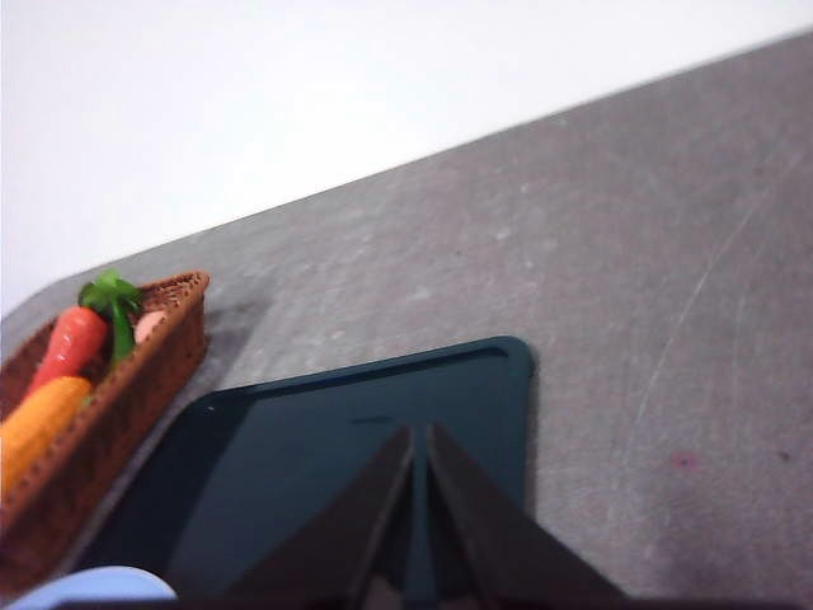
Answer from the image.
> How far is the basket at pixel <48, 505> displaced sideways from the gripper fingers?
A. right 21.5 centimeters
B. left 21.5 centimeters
B
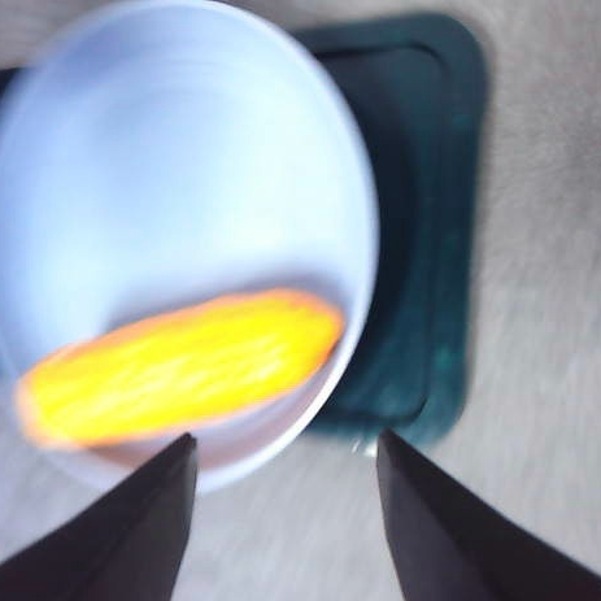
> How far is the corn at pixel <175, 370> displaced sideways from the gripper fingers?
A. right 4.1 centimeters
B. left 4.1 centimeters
B
